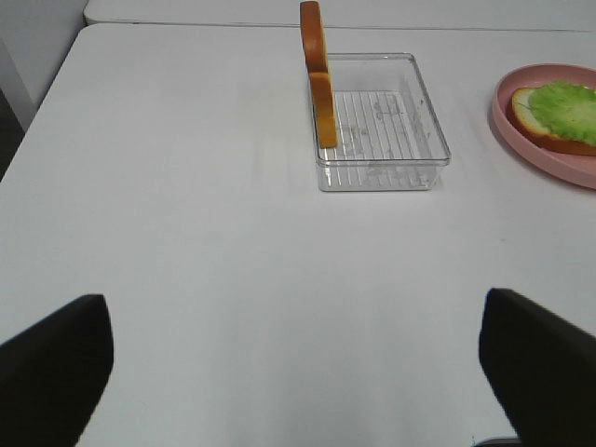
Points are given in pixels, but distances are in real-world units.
The distance of the spot at pixel (x=252, y=349) from the spot at pixel (x=364, y=88) is about 14.6 inches.
From the lens, the spot at pixel (x=252, y=349) is about 14.5 inches away.
The spot at pixel (x=296, y=275) appears at a camera distance of 16.3 inches.
Weighing the spot at pixel (x=42, y=68) against the spot at pixel (x=532, y=376) for camera distance, the nearer is the spot at pixel (x=532, y=376).
Looking through the camera, the spot at pixel (x=383, y=67) is about 22.7 inches away.
Relative to the camera, the spot at pixel (x=496, y=156) sits at a depth of 20.7 inches.
The vector from the spot at pixel (x=496, y=156) to the spot at pixel (x=42, y=68) has a length of 22.0 inches.
